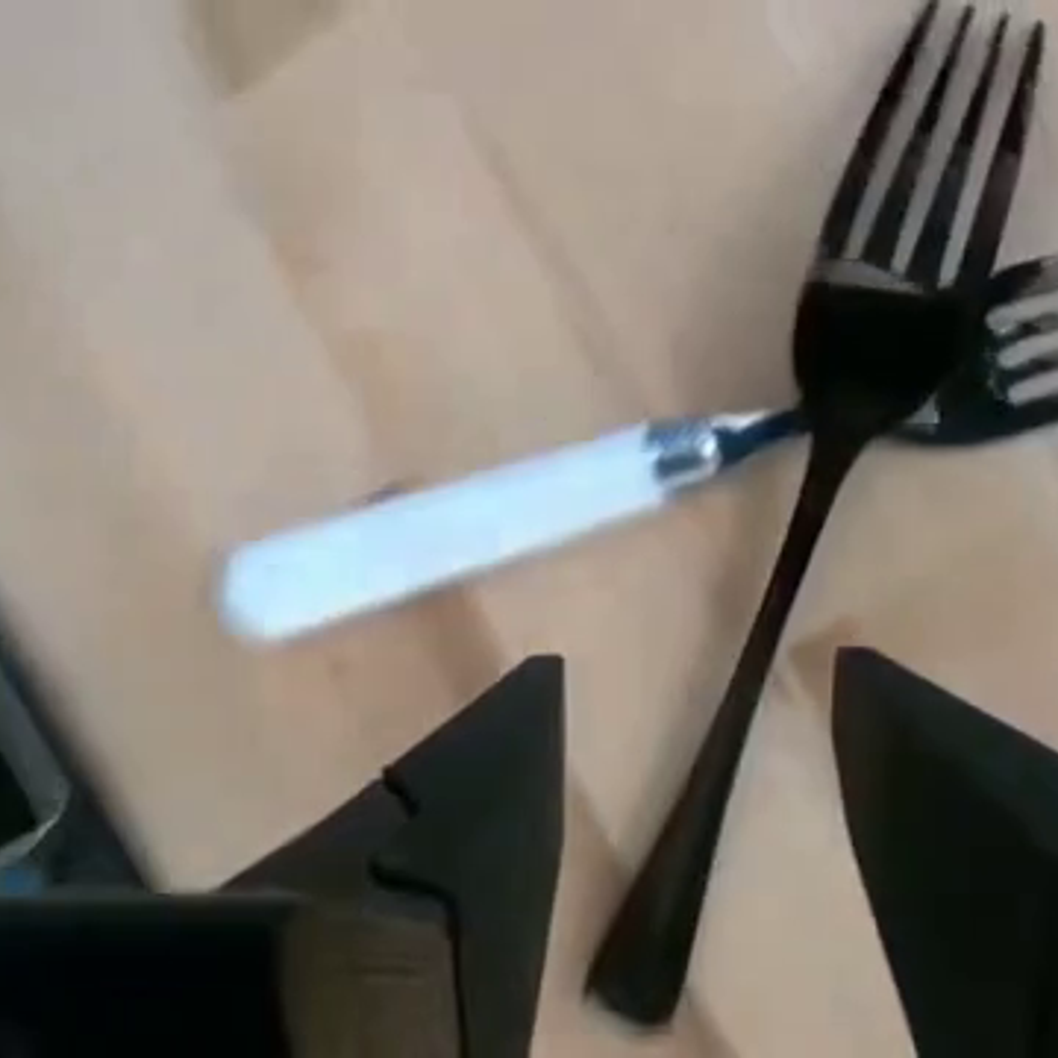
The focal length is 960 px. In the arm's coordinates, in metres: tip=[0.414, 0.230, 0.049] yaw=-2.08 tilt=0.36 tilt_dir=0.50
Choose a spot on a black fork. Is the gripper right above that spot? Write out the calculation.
Black fork: pixel (783, 580)
Going straight down, the gripper lands at: (766, 602)
Error right in the image ≈ 0.003 m
Error up in the image ≈ 0.004 m
Image right, in the arm's axes = (cos(yaw), sin(yaw)) = (cos(-2.08), sin(-2.08)) = (-0.487, -0.873)
Image up, in the arm's axes = (-sin(yaw), cos(yaw)) = (0.873, -0.487)
Move = error right × image right + error up × image up = 0.003 × (-0.487, -0.873) + 0.004 × (0.873, -0.487) = (0.002, -0.005) m
Goal = tip + move = (0.414, 0.230) + (0.002, -0.005) = (0.416, 0.225) m
Distance to move = √(0.002² + (-0.005)²) = 0.005 m
Lined up (within 0.02 m)? 0.005 < 0.02, so yes
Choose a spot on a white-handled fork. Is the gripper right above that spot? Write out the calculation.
White-handled fork: pixel (509, 512)
Going straight down, the gripper lands at: (766, 602)
Error right in the image ≈ -0.043 m
Error up in the image ≈ 0.013 m
Image right, in the arm's axes = (cos(yaw), sin(yaw)) = (cos(-2.08), sin(-2.08)) = (-0.487, -0.873)
Image up, in the arm's axes = (-sin(yaw), cos(yaw)) = (0.873, -0.487)
Move = error right × image right + error up × image up = -0.043 × (-0.487, -0.873) + 0.013 × (0.873, -0.487) = (0.032, 0.031) m
Goal = tip + move = (0.414, 0.230) + (0.032, 0.031) = (0.446, 0.261) m
Distance to move = √(0.032² + 0.031²) = 0.045 m
Lined up (within 0.02 m)? 0.045 ≥ 0.02, so no
